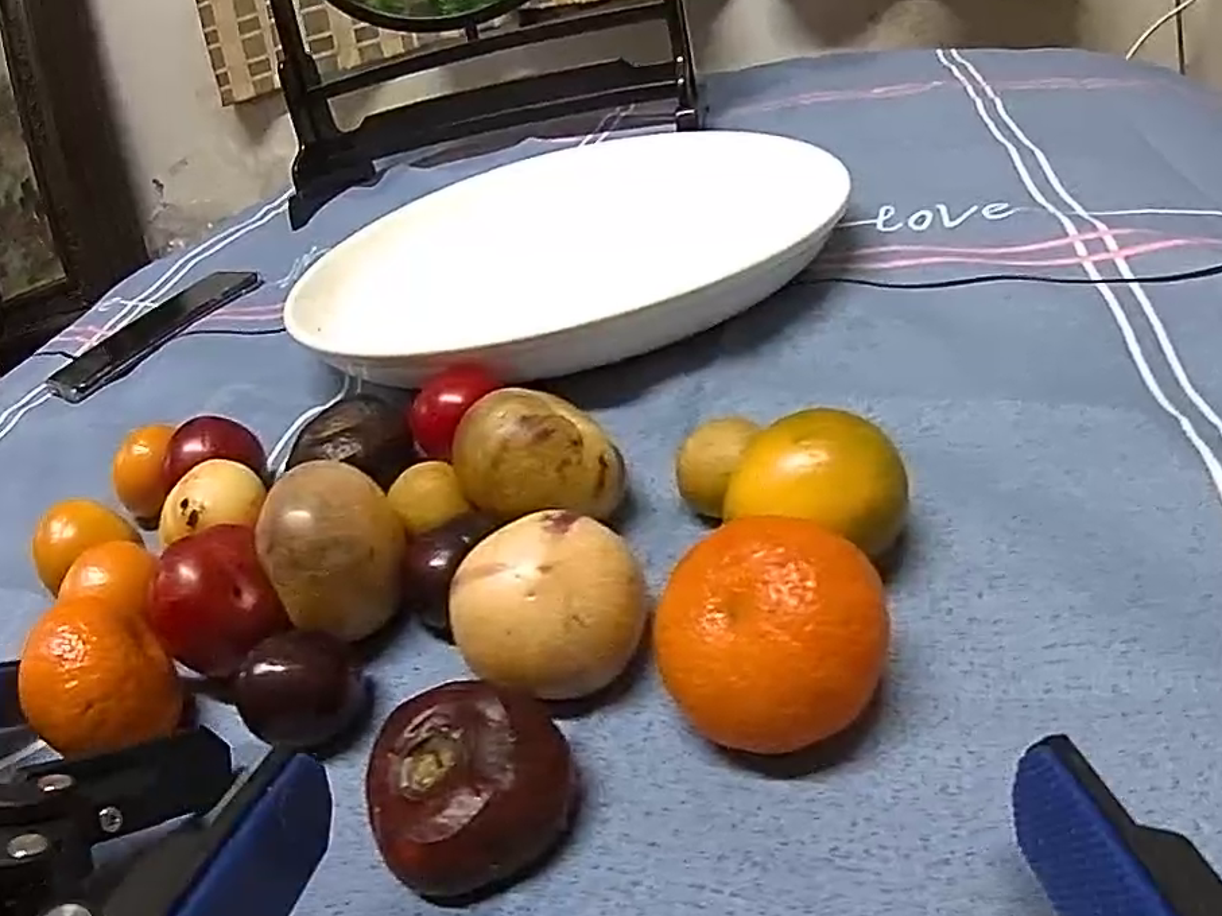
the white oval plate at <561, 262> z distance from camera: 0.376 meters
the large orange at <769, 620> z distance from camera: 0.138 meters
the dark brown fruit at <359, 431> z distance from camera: 0.247 meters
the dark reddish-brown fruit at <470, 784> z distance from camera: 0.134 meters
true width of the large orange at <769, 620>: 0.042 meters
